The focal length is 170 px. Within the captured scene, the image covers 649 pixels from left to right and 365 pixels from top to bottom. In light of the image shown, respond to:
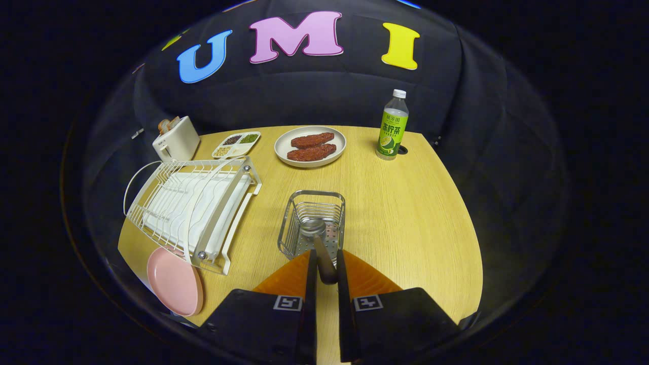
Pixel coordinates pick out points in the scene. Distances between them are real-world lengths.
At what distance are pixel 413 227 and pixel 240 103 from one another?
79.3 centimetres

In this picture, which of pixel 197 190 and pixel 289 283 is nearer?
pixel 289 283

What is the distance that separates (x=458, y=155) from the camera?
2.067 feet

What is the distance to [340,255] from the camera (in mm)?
132

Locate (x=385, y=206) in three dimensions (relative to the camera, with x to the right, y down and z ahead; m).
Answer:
(0.113, 0.040, 0.321)

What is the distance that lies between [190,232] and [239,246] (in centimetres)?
13.5

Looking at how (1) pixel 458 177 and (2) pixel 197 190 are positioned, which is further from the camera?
(1) pixel 458 177

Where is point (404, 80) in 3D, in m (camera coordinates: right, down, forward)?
(0.307, -0.508, 0.484)

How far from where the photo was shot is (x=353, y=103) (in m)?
0.581

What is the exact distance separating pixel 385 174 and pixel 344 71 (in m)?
0.475

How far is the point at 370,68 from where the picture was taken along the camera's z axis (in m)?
0.453

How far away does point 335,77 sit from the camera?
49.0 centimetres

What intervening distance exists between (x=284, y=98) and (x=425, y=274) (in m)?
0.760

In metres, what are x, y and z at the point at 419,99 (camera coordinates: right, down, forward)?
(0.399, -0.455, 0.553)

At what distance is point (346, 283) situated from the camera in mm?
88

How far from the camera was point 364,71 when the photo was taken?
1.524ft

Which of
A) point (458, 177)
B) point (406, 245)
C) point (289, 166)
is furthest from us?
point (458, 177)

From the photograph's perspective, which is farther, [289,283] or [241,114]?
[241,114]

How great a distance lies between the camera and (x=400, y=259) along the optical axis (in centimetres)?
24.0

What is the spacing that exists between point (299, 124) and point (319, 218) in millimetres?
547

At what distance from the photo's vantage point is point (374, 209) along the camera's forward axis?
12.47 inches

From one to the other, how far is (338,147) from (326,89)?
0.318 m

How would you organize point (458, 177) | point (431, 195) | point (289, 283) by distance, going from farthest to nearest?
point (458, 177) > point (431, 195) > point (289, 283)
